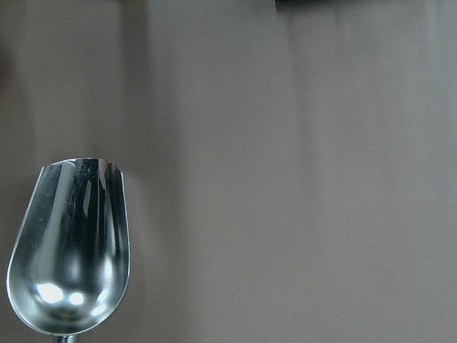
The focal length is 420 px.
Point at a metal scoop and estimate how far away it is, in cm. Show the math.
Position in the image: (70, 248)
Edges: (7, 270), (118, 303)
Size in pixels = sqrt((118 - 7)**2 + (303 - 270)**2) = 116 px
True size ~ 9.1 cm
Depth = focal length * true size / size in pixels = 420 * 9.1 / 116 = 32.9 cm
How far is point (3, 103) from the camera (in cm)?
37.4
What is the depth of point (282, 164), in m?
0.374
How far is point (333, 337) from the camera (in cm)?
37.4
